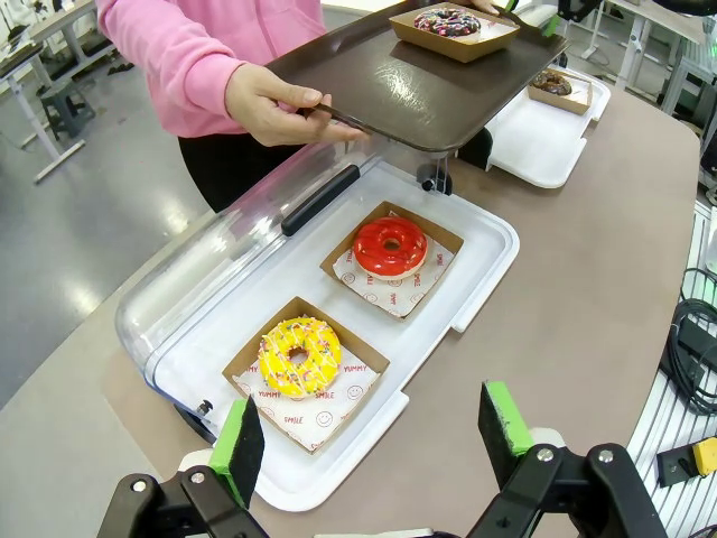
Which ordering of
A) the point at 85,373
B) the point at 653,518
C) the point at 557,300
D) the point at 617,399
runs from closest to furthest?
1. the point at 653,518
2. the point at 617,399
3. the point at 557,300
4. the point at 85,373

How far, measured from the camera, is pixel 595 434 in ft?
1.280

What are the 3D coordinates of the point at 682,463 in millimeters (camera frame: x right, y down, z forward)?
(523, 303, 447)

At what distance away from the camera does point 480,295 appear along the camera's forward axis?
47.4 cm

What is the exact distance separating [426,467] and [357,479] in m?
0.073

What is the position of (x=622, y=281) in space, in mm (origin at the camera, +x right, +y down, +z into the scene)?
(380, 10, 498)

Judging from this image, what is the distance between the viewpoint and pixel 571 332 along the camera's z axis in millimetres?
464

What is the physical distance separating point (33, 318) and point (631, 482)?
2244 mm

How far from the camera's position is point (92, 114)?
8.183 feet

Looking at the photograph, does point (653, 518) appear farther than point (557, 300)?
No

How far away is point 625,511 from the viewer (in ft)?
0.223

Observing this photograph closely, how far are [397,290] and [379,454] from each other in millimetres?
200

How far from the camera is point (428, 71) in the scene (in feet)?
1.475

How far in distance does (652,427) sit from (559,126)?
57.7cm

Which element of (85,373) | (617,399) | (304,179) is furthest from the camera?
(85,373)

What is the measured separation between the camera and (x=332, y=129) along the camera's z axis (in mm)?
399

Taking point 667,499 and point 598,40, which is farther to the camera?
point 598,40

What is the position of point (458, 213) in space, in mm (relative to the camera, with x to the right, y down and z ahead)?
(143, -86, 558)

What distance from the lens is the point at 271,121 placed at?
0.378 meters

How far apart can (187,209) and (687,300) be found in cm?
197.9

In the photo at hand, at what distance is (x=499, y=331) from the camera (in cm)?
47.4

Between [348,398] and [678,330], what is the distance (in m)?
0.618

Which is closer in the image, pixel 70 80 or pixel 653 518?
pixel 653 518
